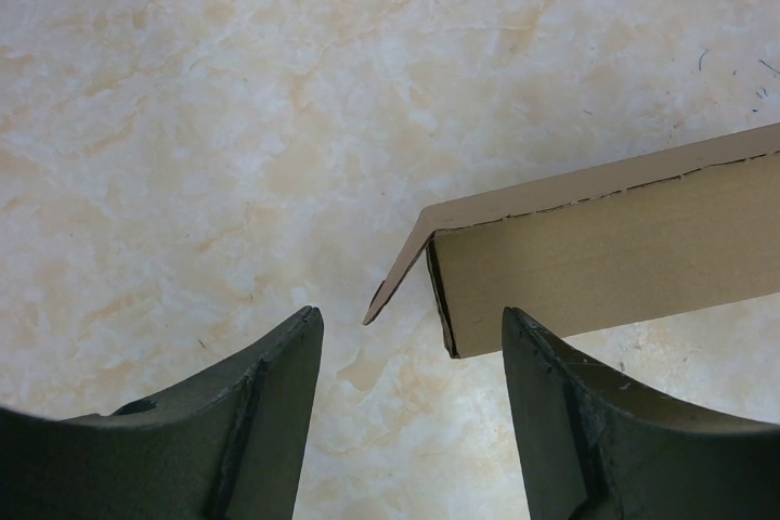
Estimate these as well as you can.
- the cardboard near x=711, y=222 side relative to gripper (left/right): right
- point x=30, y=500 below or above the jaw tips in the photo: below
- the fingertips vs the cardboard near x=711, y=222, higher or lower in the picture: lower
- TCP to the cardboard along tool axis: 5 cm
